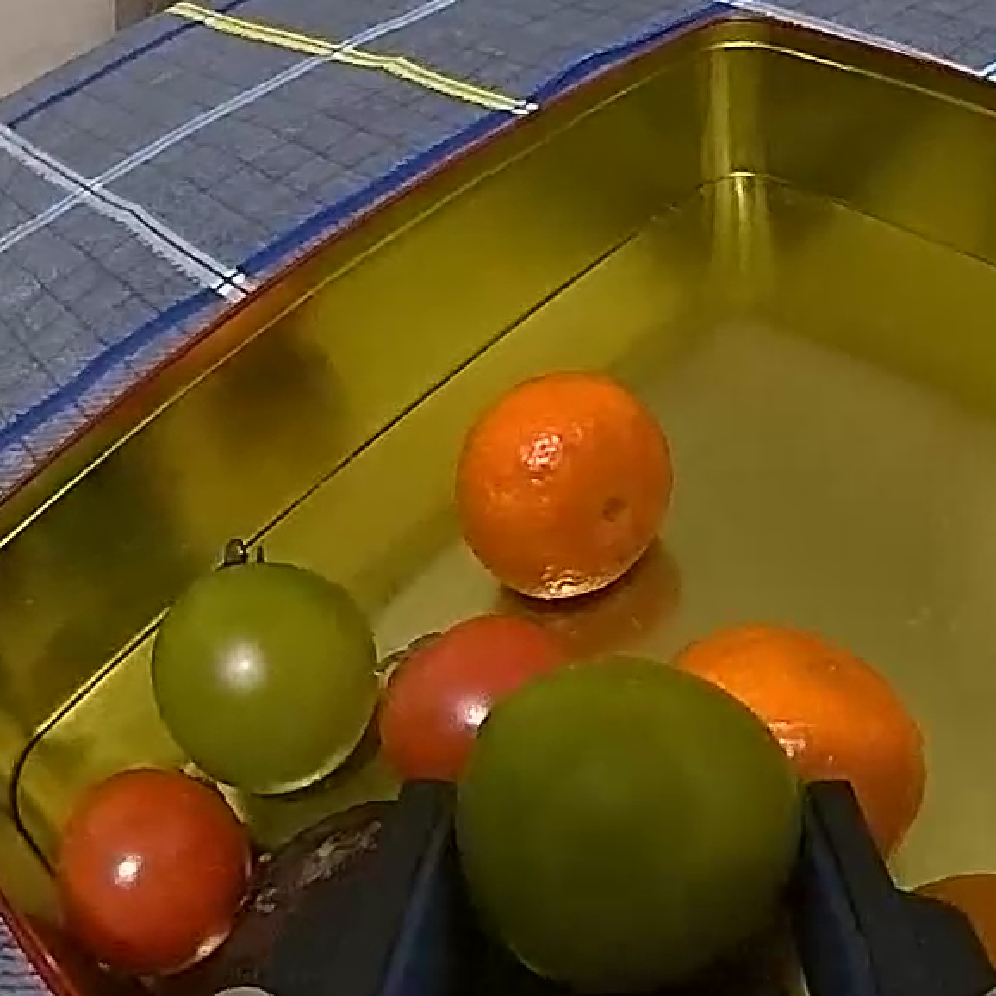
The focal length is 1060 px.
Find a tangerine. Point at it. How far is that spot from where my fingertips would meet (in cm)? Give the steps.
Where the fingertips would meet: pixel (628, 829), depth ≈ 12.9 cm
Tangerine: pixel (566, 476), depth ≈ 16.7 cm
Ahead = object depth - fingertip depth = 16.7 - 12.9 = 3.8 cm
Right of the fingertips ≈ -1.0 cm
Down from the fingertips ≈ -4.6 cm
Distance = sqrt(ahead^2 + right^2 + down^2) = sqrt(3.8^2 + (-1.0)^2 + (-4.6)^2) = 6.0 cm
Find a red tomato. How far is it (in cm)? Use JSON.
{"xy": [155, 857], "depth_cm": 13.4}
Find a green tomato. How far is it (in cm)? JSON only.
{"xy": [261, 655], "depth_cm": 15.1}
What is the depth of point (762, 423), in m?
0.214
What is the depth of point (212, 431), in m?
0.182
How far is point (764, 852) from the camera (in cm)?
10.0
